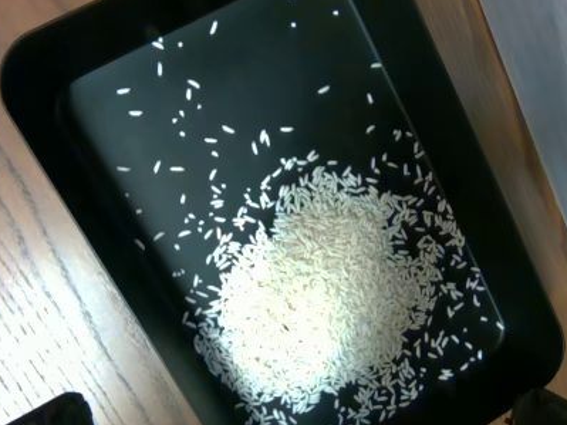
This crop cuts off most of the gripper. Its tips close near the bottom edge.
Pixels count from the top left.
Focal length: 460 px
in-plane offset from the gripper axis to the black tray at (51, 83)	Left: 118 millimeters, up: 49 millimeters.
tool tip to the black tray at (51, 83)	204 millimeters.
